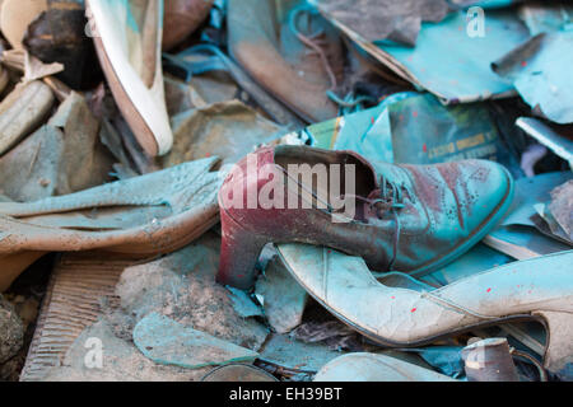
How far off is the shoe heel at [238, 255] from whoever took this picture?
Answer:
Depth: 60.5 cm.
How far off is the red leather shoe at [355, 207] from whoever took this picture?
Answer:
Depth: 62.7 cm.
How far off is the spot at pixel [296, 89] from whoever took this picture?
Answer:
Depth: 83.9 cm.
How far off is the spot at pixel [159, 199] from whoever took this picture?
Answer:
Depth: 67.1 cm.
How far off is the spot at pixel [220, 34] from whoever took this picture?
Answer:
Depth: 89.0 cm.
How far off is the spot at pixel [15, 261] from whoever took this picture?
Answer:
Depth: 59.9 cm.
How long would a straight line from the shoe heel at [238, 255] to the red leather shoe at [355, 207] be?
Answer:
Around 10.6 cm, point to point.
Let me check the distance from the spot at pixel [296, 89] to the spot at pixel [15, 261].
Answer:
Roughly 37.3 cm in a straight line.
